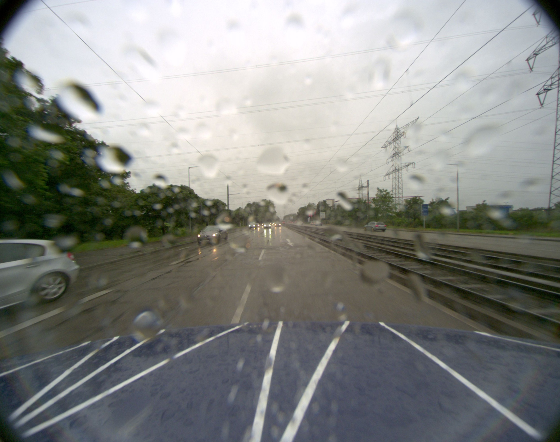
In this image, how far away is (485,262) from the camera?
787cm

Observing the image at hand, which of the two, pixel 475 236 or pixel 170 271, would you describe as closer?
pixel 170 271

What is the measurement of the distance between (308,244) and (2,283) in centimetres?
1244

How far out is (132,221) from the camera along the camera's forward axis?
1870 centimetres

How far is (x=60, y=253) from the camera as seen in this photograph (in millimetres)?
4670

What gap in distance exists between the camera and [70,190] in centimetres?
1486

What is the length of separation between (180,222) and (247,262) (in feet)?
64.2

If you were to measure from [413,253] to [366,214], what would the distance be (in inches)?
1763

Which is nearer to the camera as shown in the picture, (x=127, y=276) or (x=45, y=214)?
(x=127, y=276)

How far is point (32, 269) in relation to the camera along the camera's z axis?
393cm

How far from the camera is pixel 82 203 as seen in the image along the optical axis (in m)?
14.1

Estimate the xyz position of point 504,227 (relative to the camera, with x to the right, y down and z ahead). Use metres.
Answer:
(25.86, 0.49, 22.79)

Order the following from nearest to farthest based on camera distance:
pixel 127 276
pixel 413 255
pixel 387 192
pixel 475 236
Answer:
pixel 127 276 < pixel 413 255 < pixel 475 236 < pixel 387 192

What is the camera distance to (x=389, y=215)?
44.7 metres

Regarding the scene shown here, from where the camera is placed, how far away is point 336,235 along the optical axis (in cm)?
2235

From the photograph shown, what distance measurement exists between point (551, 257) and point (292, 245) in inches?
472

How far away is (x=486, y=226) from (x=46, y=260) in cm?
3607

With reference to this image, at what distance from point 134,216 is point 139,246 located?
6.42 m

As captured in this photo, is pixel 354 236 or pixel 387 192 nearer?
pixel 354 236

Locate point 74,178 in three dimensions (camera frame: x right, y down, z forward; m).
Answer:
(-18.20, -3.96, 17.36)

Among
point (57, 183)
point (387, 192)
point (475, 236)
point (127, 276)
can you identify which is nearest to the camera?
point (127, 276)

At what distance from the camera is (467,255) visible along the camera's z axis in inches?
369

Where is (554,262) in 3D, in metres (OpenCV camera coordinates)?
(10.38, 1.49, 7.47)
